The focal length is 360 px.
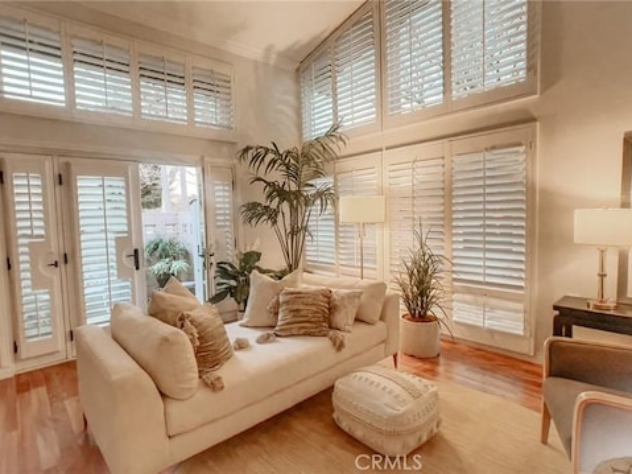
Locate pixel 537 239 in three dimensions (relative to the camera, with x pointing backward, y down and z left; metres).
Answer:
(-3.09, 0.02, -1.85)

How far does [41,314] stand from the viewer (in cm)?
304

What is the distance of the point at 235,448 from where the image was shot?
203cm

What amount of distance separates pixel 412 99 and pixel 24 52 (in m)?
3.56

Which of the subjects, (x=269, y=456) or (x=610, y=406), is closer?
(x=610, y=406)

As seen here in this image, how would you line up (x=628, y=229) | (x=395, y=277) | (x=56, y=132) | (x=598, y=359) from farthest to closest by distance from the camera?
(x=395, y=277) > (x=56, y=132) > (x=628, y=229) > (x=598, y=359)

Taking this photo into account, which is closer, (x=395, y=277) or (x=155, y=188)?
(x=395, y=277)

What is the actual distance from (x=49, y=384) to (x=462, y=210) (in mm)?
3887

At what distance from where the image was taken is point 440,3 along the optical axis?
3.49 metres

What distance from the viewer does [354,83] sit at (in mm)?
4288

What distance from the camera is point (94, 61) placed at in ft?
10.6

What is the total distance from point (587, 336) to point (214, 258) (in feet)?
11.8

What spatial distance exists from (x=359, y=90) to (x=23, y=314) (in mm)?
4074

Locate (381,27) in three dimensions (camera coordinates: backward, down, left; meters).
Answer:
(-3.98, -2.32, -0.72)

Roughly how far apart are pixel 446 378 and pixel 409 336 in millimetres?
515

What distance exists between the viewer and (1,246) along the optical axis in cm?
285

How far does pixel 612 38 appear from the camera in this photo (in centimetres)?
268

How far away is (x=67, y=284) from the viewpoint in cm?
318

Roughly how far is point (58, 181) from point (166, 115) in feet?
4.03

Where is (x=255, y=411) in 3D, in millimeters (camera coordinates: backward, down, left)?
(-2025, 994, 351)

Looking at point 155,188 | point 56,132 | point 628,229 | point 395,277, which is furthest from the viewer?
point 155,188

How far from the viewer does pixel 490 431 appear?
2202 mm

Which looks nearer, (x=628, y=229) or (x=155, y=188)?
(x=628, y=229)
